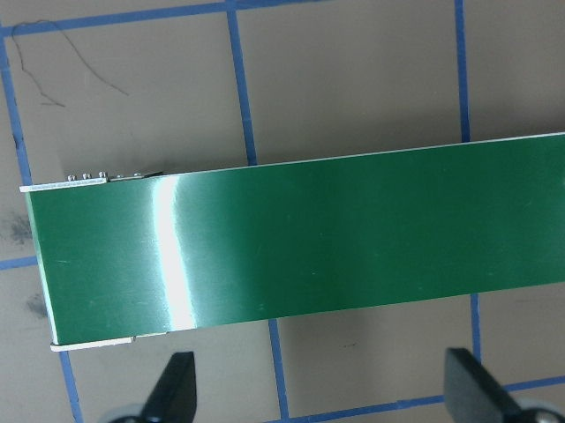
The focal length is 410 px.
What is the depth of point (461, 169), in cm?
40.1
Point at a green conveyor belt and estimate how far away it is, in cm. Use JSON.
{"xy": [157, 255], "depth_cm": 39.2}
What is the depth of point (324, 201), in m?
0.396
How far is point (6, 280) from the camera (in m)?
0.454
